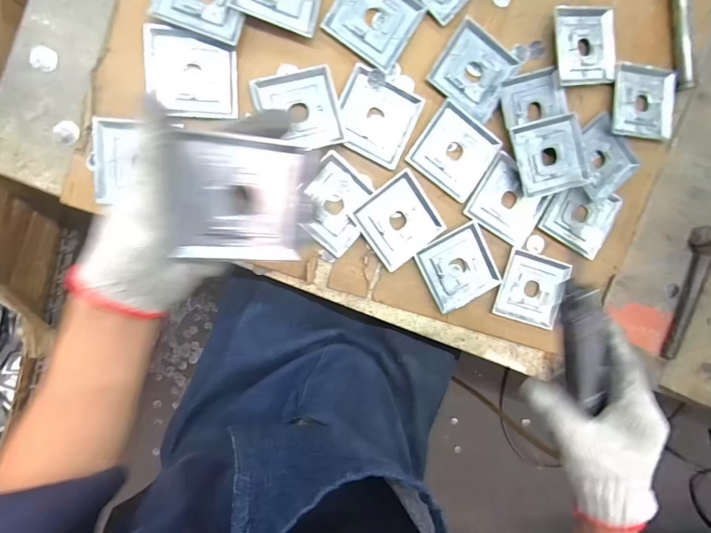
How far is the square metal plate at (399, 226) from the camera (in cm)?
44.6
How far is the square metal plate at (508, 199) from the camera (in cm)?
46.5
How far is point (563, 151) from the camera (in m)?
0.45
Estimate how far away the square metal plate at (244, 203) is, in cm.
26.6
